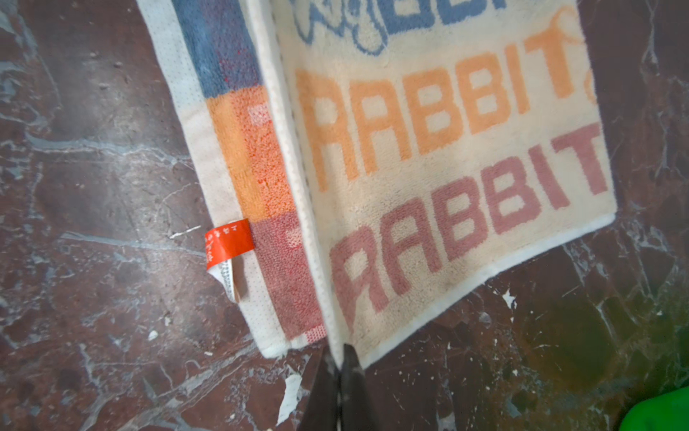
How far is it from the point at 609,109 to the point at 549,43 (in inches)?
2.89

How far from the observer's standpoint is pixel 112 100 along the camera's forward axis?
11.3 centimetres

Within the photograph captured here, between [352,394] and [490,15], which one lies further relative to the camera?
[490,15]

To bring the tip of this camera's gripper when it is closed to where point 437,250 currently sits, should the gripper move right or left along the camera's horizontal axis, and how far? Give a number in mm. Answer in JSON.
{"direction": "right", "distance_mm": 65}

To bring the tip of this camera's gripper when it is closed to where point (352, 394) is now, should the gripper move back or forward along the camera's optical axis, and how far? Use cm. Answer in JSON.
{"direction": "back", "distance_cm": 2.6}

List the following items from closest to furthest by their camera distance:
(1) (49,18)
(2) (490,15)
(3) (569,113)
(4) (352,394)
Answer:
(4) (352,394) < (1) (49,18) < (2) (490,15) < (3) (569,113)

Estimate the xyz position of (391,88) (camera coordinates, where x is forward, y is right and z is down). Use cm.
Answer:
(14.0, 3.2, -6.9)

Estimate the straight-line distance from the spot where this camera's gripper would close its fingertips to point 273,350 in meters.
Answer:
0.054

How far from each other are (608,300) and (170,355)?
1.024ft

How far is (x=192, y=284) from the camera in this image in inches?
4.89

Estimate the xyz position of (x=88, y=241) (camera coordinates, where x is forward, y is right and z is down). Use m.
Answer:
(0.113, -0.115, 0.011)

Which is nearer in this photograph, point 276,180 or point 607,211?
point 276,180

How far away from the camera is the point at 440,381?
0.161 meters

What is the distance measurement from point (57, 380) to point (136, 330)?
0.037 meters

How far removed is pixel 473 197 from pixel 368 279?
0.287 feet

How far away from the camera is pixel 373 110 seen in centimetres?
13.8

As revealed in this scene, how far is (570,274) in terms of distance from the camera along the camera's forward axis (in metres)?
0.185

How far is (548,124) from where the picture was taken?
0.566ft

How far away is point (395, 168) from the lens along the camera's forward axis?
0.467 feet

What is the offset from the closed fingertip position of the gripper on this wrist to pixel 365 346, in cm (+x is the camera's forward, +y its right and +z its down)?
(4.2, 1.8, 1.7)

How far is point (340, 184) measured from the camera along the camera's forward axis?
13.2 cm

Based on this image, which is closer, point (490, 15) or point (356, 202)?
point (356, 202)

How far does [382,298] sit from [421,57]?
135 mm

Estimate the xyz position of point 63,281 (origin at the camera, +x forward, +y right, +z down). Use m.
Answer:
(0.111, -0.125, 0.028)

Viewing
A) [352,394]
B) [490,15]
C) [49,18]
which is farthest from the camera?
[490,15]

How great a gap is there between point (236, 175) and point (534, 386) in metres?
0.249

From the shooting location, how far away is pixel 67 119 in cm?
11.0
